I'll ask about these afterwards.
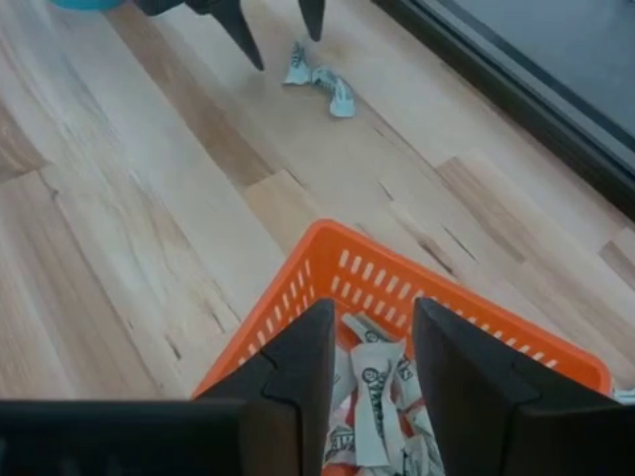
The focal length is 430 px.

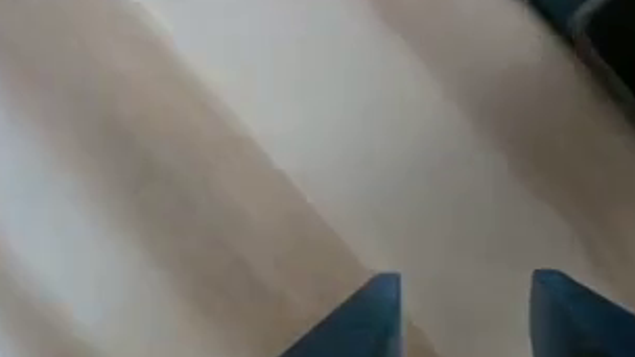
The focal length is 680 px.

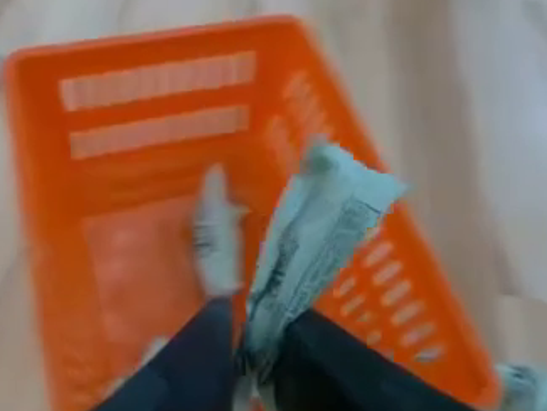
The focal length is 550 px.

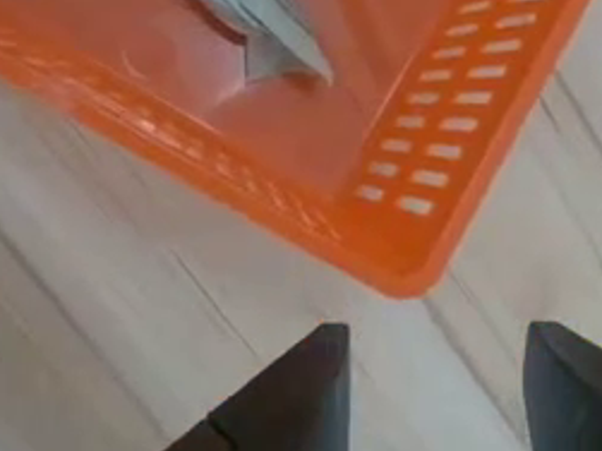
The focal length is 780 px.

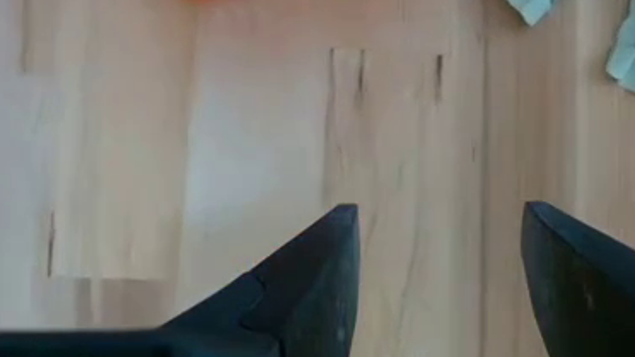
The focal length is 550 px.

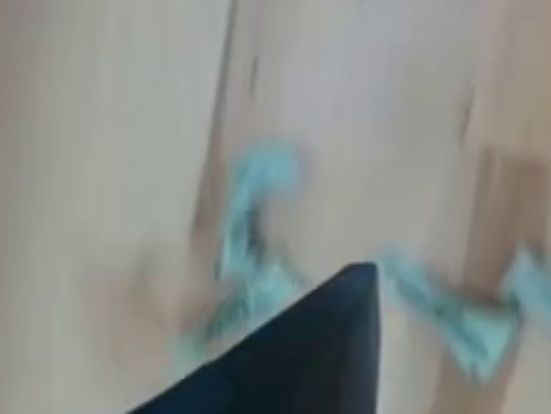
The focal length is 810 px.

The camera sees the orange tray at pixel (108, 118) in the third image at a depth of 21.2 centimeters.
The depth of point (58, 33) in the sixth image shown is 31.6 centimeters.
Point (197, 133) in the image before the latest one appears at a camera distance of 18.6 centimeters.
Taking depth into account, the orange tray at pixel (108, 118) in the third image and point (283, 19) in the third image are 7.8 centimeters apart.
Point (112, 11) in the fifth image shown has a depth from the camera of 18.7 centimeters.
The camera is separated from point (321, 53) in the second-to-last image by 18.5 centimeters.
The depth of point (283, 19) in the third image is 21.3 centimeters.
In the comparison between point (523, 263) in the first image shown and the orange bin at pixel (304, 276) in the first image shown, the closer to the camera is the orange bin at pixel (304, 276) in the first image shown.
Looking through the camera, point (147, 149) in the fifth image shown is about 18.6 centimeters away.
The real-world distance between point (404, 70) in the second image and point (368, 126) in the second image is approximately 1.2 centimeters.
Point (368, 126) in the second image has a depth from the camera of 12.3 centimeters.
